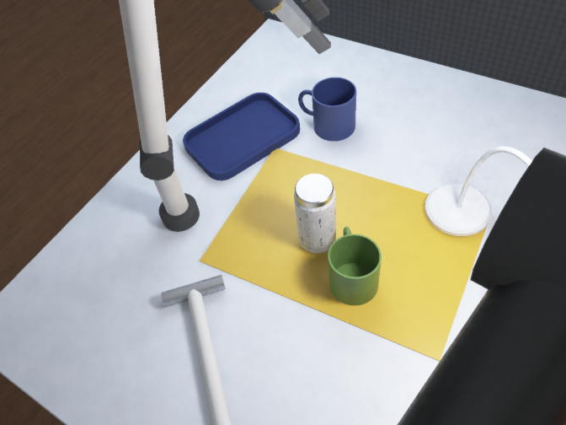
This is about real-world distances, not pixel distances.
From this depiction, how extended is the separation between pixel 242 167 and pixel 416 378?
530mm

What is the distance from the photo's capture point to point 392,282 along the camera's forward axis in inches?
36.35

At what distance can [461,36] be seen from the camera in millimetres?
1173

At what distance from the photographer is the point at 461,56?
1.208m

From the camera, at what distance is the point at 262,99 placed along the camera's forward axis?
1.232m

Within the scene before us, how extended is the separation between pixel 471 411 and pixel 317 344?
0.670 m

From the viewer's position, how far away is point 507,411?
21.0 cm

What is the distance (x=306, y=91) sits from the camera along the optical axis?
1.116m

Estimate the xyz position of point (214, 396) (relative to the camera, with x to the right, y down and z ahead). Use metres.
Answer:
(-0.105, 0.280, 0.806)

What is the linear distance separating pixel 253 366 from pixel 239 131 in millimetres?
539

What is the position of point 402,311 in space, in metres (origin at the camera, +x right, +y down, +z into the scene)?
(0.196, 0.163, 0.889)

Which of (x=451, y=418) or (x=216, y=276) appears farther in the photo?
(x=216, y=276)

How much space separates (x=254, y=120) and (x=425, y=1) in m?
0.445

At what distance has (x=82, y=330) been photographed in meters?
0.920

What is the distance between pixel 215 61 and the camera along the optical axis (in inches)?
96.31

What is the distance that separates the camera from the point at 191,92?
2.332m

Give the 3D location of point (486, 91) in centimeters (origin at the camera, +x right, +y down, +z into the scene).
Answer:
(44.4, -26.4, 118.7)

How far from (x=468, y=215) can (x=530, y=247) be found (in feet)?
2.584

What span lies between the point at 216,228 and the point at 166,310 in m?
0.190
